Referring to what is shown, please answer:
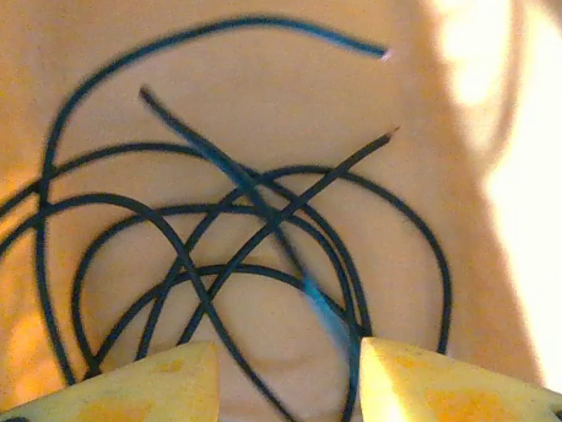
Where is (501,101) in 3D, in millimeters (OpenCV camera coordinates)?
(63, -31, 134)

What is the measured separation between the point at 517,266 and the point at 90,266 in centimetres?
13.4

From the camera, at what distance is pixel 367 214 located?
0.562ft

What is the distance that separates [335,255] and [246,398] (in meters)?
0.058

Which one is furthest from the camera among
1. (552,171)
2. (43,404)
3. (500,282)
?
(500,282)

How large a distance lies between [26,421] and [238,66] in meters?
0.125

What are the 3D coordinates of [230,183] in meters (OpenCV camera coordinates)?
(-0.017, -0.010, 0.163)

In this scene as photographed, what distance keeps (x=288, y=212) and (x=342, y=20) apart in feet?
0.231

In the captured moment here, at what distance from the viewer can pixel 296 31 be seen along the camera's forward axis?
16.3 cm

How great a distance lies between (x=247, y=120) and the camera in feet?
0.536

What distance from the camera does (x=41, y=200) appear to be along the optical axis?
139 millimetres

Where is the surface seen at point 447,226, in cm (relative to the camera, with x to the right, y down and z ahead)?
(6.1, 0.5, 17.4)

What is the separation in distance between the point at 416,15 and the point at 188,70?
8.2 centimetres

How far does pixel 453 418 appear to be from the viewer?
0.066 metres

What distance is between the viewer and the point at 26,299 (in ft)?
0.448

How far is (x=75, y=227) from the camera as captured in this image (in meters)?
0.156

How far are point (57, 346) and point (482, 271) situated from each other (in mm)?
137

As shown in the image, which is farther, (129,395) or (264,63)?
(264,63)

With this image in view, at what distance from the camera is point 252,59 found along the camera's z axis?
16.2cm

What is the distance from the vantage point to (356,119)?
0.552 feet

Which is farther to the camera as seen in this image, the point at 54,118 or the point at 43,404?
the point at 54,118

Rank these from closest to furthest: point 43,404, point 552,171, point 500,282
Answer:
1. point 43,404
2. point 552,171
3. point 500,282
